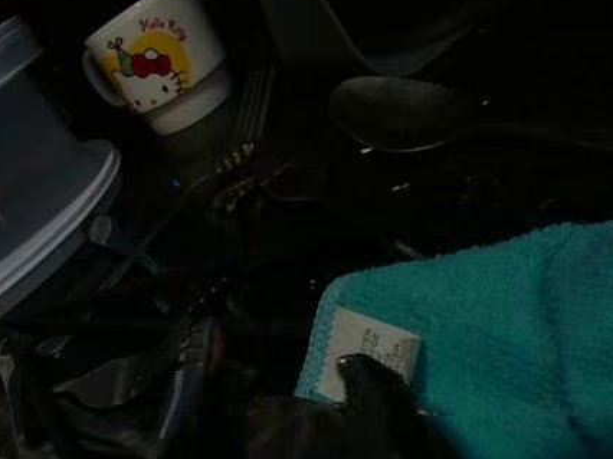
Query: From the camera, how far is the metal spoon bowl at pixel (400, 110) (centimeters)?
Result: Along the camera's viewing axis, the metal spoon bowl at pixel (400, 110) is 24.1 cm out.
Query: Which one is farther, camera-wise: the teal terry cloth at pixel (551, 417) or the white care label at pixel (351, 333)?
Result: Measured from the camera, the farther of the teal terry cloth at pixel (551, 417) and the white care label at pixel (351, 333) is the white care label.
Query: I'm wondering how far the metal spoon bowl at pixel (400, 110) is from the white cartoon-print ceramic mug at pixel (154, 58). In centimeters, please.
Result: Measured point to point, the white cartoon-print ceramic mug at pixel (154, 58) and the metal spoon bowl at pixel (400, 110) are 22.2 cm apart.
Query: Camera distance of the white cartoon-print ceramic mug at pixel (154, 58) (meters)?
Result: The distance between the lens and the white cartoon-print ceramic mug at pixel (154, 58) is 0.398 m.
